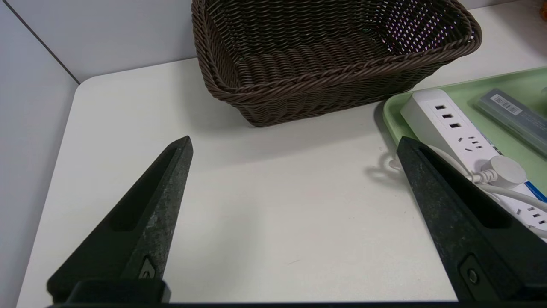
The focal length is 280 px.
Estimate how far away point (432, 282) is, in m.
0.253
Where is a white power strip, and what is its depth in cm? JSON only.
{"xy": [443, 128], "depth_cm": 29.6}
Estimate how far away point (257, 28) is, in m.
0.398
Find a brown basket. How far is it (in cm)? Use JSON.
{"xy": [302, 59], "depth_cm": 41.2}
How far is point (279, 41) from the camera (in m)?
0.418
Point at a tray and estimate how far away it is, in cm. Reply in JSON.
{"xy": [523, 84], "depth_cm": 36.4}
